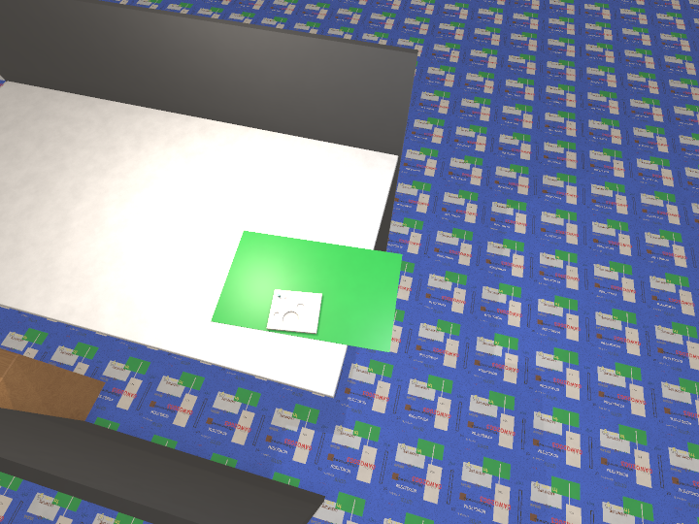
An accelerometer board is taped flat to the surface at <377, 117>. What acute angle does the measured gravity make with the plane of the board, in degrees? 0
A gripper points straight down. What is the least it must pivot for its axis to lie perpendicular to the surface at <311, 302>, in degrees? 0
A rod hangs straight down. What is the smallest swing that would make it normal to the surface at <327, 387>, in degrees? 0
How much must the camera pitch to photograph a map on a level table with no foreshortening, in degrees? 28
